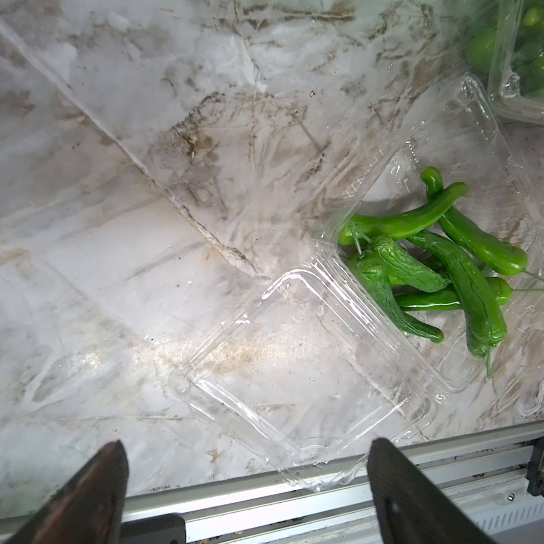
How far ahead of the fingertips is the container seen at x=307, y=375, measured along the gripper's pointing direction?
a. 7.9 inches
b. 17.6 inches
c. 11.8 inches
d. 5.3 inches
d
how far till the fingertips are even with the small green pepper seen at x=407, y=223
a. 17.0 inches
b. 6.2 inches
c. 3.7 inches
d. 10.2 inches
b
sideways offset the container seen at x=307, y=375 vs gripper
a. left 1.9 inches
b. right 1.9 inches
b
In this picture, the small green pepper seen at x=407, y=223 is left of the gripper or right?
a. right
b. left
a
